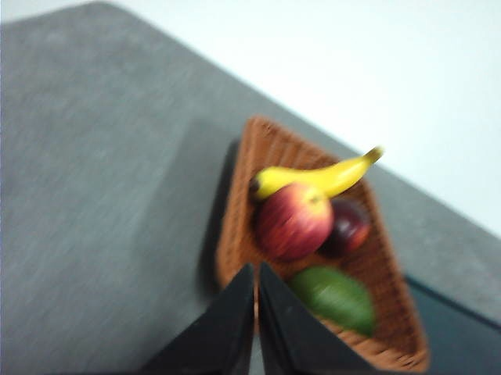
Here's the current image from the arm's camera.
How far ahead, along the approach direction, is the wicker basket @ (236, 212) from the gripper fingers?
Close to 16.7 cm.
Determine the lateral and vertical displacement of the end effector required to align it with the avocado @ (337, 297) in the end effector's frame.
To center the avocado @ (337, 297) on the tool axis, the gripper moves 6.4 cm right and 11.2 cm down.
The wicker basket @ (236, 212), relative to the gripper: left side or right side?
Left, that's it.
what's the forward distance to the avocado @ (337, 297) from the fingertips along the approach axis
About 13.3 cm.
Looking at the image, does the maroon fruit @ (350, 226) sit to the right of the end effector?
yes
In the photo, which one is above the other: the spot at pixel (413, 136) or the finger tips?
The spot at pixel (413, 136) appears above the finger tips in the photo.
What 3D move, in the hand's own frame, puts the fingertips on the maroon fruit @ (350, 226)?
Move 10.0 cm right, 10.3 cm down and 24.0 cm forward.
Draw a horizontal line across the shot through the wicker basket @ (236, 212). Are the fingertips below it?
Yes.
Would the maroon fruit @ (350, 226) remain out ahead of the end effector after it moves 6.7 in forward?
yes
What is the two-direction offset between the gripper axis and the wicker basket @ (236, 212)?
Shift 1.8 cm left and 5.2 cm down.
